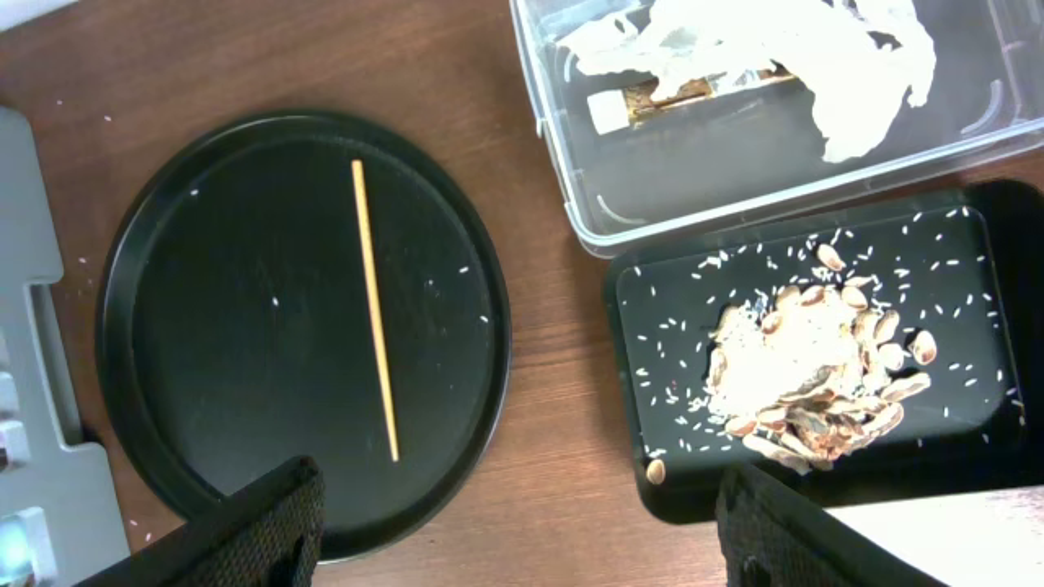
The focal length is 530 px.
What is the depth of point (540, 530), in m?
0.406
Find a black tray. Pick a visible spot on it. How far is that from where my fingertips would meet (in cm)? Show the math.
Where the fingertips would meet: pixel (516, 487), depth ≈ 9.5 cm
Black tray: pixel (963, 445), depth ≈ 35.4 cm
Forward = object depth - fingertip depth = 35.4 - 9.5 = 25.9 cm
Right of the fingertips ≈ 30.1 cm
Down from the fingertips ≈ 6.8 cm
Straight-line distance = √(forward² + right² + down²) = √(25.9² + 30.1² + 6.8²) = 40.3 cm
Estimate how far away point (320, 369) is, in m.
0.434
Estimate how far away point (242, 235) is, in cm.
44.8
